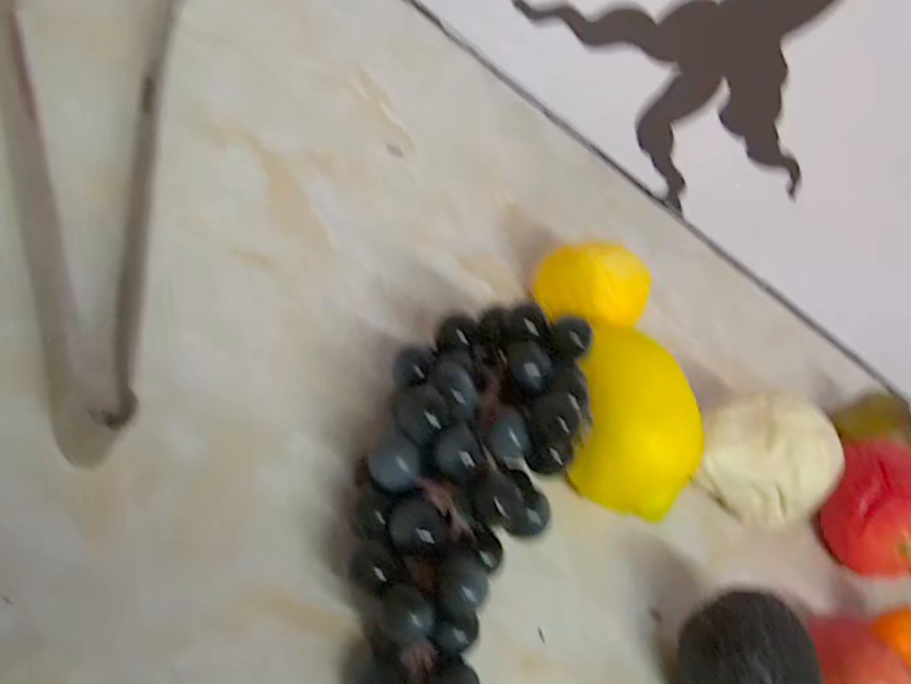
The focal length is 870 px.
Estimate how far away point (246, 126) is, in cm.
37.9
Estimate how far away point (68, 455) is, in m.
0.260
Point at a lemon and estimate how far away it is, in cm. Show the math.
Location: (640, 454)
Opposite edges: (630, 512), (650, 338)
Size in the image = √((650 - 630)² + (512 - 338)²) = 175 px
Actual size ≈ 7.0 cm
Depth = focal length × actual size / size in the image = 870 × 7.0 / 175 = 34.8 cm
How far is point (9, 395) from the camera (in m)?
0.260
